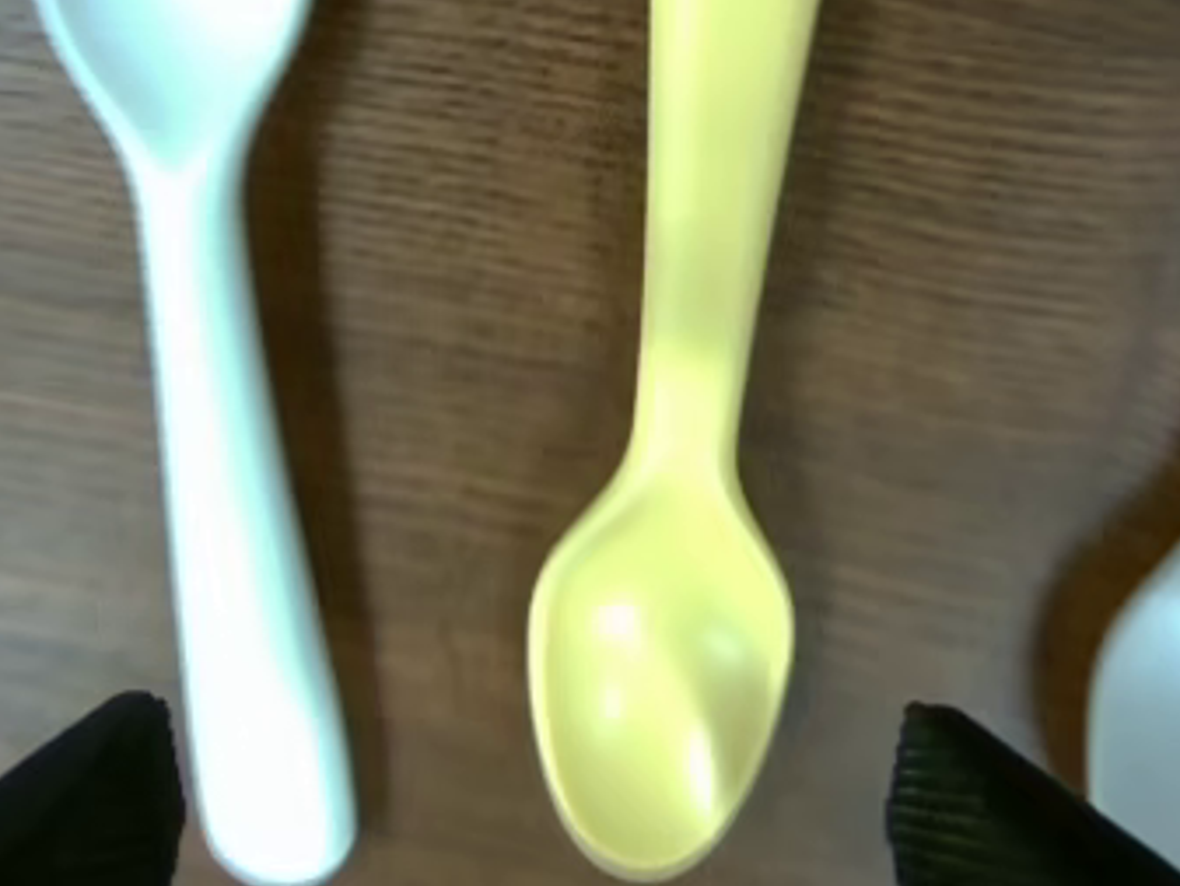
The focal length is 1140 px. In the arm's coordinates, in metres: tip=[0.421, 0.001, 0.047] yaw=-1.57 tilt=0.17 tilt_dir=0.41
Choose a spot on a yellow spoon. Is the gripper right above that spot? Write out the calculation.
Yellow spoon: at (663, 604)
Where the gripper would land: (564, 488)
Offset right in the picture ~ 0.013 m
Offset up in the picture ~ -0.010 m
Picture right, in the arm's axes = (cos(yaw), sin(yaw)) = (cos(-1.57), sin(-1.57)) = (0.001, -1.000)
Picture up, in the arm's axes = (-sin(yaw), cos(yaw)) = (1.000, 0.001)
Move = offset right * picture right + offset up * picture up = 0.013 * (0.001, -1.000) + (-0.010) * (1.000, 0.001) = (-0.010, -0.013) m
New position = tip + move = (0.421, 0.001) + (-0.010, -0.013) = (0.411, -0.012) m
Length of the move = sqrt((-0.010)**2 + (-0.013)**2) = 0.016 m
Lined up (within 0.02 m)? 0.016 < 0.02, so yes
